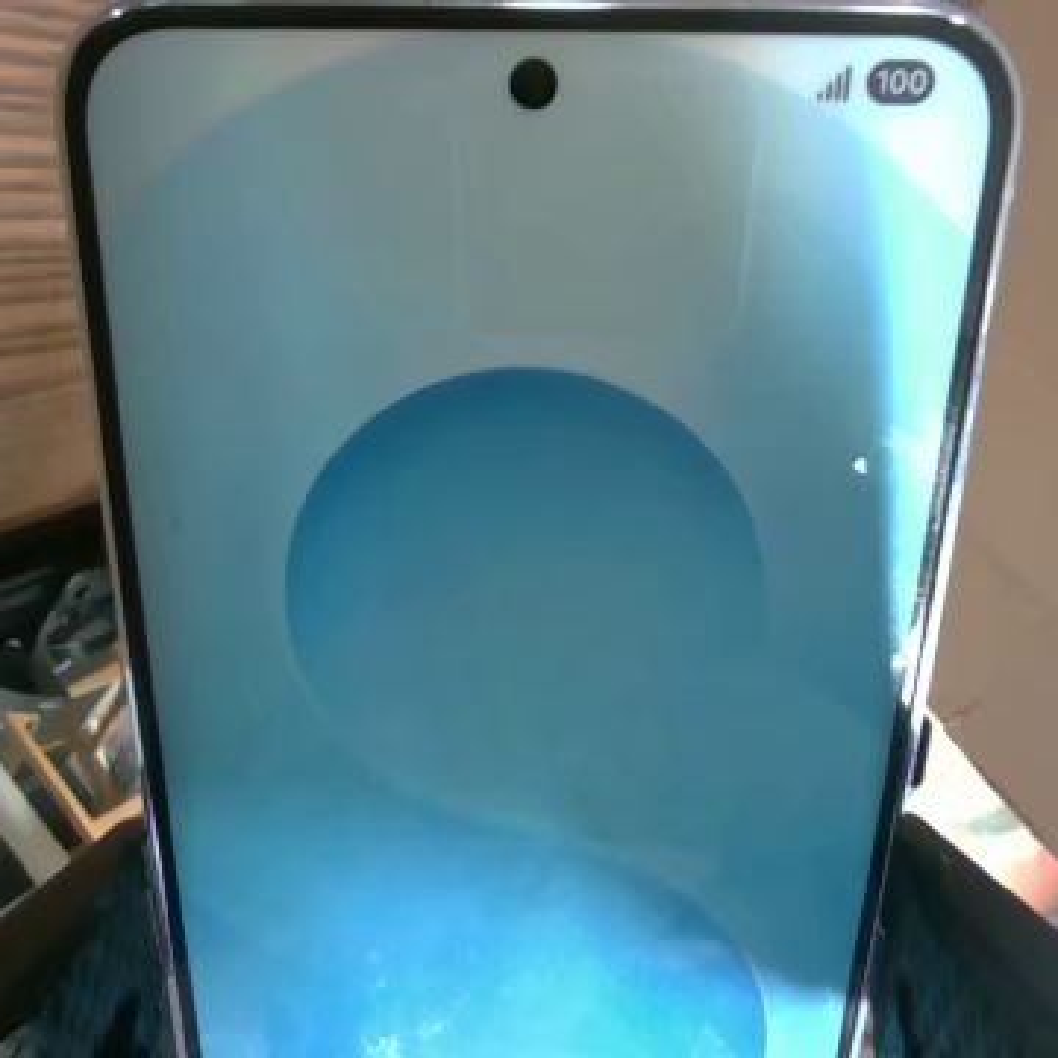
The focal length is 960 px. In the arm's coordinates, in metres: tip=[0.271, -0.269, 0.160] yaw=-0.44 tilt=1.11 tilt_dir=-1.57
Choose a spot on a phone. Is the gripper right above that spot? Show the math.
Phone: pixel (539, 263)
Going straight down, the gripper lands at: (510, 867)
Error right in the image ≈ 0.033 m
Error up in the image ≈ 0.030 m
Image right, in the arm's axes = (cos(yaw), sin(yaw)) = (cos(-0.44), sin(-0.44)) = (0.905, -0.426)
Image up, in the arm's axes = (-sin(yaw), cos(yaw)) = (0.426, 0.905)
Move = error right * image right + error up * image up = 0.033 * (0.905, -0.426) + 0.030 * (0.426, 0.905) = (0.043, 0.013) m
New position = tip + move = (0.271, -0.269) + (0.043, 0.013) = (0.314, -0.256) m
Length of the move = sqrt(0.043^2 + 0.013^2) = 0.045 m
Lined up (within 0.02 m)? 0.045 >= 0.02, so no
